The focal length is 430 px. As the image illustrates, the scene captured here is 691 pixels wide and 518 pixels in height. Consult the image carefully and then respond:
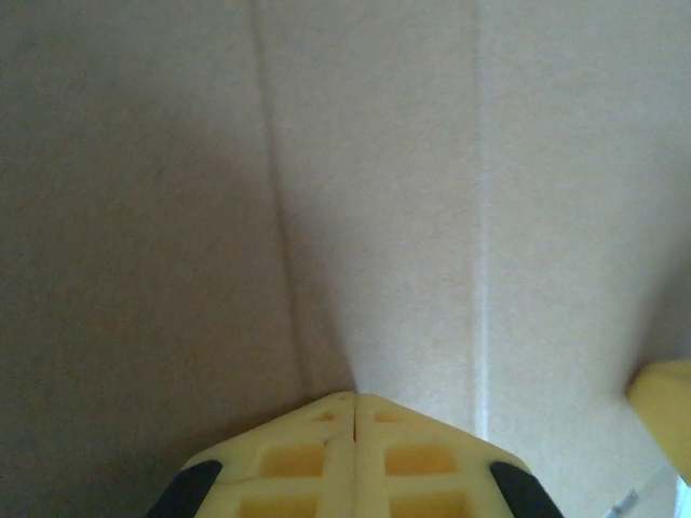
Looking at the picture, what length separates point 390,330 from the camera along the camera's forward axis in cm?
10.0

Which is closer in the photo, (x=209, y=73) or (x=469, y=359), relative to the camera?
(x=209, y=73)

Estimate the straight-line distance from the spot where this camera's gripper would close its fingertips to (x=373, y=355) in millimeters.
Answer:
14

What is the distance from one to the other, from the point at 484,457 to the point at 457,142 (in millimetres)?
68

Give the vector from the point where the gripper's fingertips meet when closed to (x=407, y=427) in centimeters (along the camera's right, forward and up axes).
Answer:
(1.0, -1.9, 0.5)

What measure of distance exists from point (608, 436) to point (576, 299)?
0.07 metres

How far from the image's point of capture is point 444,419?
11.7 cm

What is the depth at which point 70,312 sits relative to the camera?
6.5cm

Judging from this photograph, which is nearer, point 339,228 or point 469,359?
point 339,228

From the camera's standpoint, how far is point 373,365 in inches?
3.90

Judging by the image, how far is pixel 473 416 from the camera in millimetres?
124

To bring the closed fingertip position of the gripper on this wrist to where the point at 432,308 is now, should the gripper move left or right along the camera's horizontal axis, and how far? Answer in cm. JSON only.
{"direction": "right", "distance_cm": 2.1}

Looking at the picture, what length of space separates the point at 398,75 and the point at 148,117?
0.05m

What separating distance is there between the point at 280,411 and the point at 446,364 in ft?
0.16

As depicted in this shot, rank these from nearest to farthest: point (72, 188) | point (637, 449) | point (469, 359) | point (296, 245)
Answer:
point (72, 188), point (296, 245), point (469, 359), point (637, 449)

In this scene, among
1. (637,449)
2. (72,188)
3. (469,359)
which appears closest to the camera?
(72,188)

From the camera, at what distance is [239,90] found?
72mm

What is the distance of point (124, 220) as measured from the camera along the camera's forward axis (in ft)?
0.22

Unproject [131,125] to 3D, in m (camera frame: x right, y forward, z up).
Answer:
(-0.032, 0.064, 0.020)

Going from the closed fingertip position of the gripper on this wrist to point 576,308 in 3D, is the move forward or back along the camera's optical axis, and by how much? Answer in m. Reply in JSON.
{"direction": "forward", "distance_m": 0.050}

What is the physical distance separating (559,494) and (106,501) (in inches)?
6.23

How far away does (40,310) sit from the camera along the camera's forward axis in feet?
0.21

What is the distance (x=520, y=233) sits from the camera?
12.0 cm

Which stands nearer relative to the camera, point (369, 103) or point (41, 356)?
point (41, 356)

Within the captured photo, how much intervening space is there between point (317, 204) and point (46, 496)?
0.224 feet

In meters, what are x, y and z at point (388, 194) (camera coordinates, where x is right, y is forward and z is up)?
(0.010, 0.092, 0.014)

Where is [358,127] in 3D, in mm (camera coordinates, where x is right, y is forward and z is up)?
(3, 85, 27)
